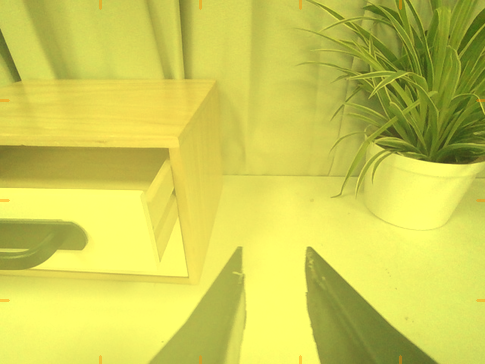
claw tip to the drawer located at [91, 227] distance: 18.9 centimetres
